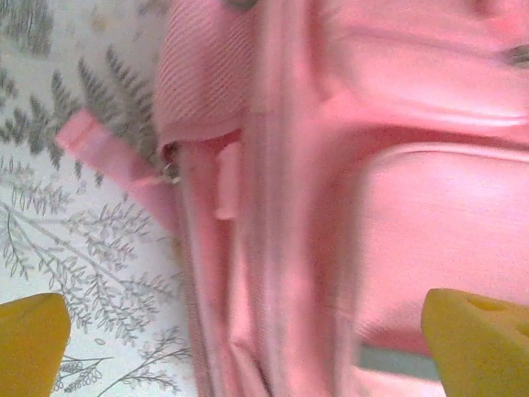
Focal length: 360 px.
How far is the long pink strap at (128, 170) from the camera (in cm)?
22.0
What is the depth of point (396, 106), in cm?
15.0
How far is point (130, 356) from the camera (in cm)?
20.9
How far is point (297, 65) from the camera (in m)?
0.160
